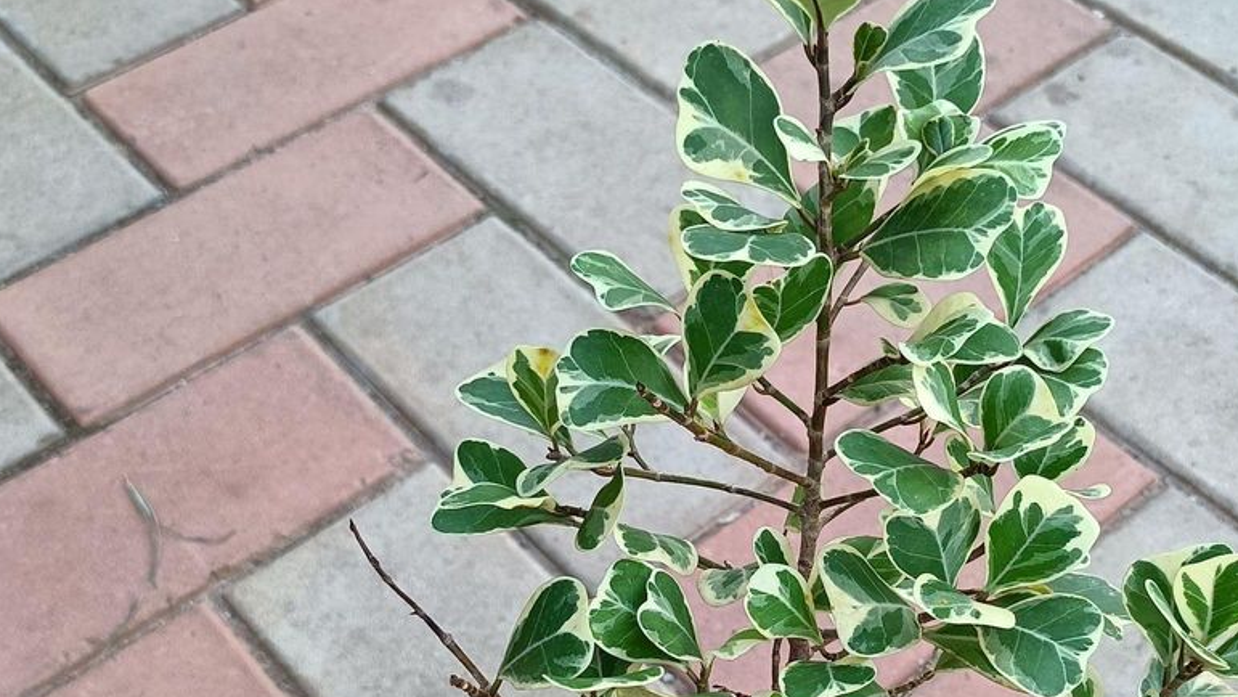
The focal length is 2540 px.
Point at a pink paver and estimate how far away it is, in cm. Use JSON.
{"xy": [230, 260], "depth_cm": 99.3}
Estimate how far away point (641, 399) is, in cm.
58.8
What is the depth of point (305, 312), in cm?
97.9
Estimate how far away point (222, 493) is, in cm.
92.1
